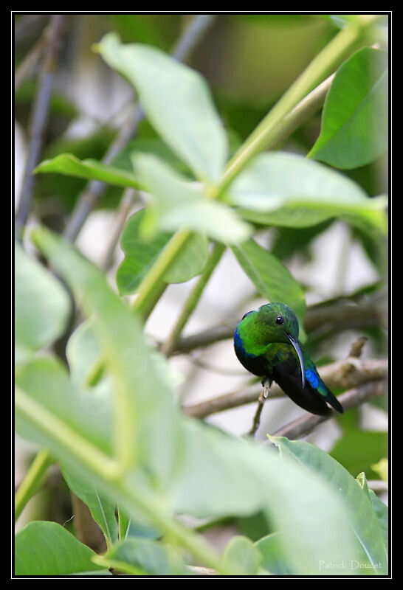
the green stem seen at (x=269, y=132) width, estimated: 0.7 cm.
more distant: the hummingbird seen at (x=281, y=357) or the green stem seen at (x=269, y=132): The hummingbird.
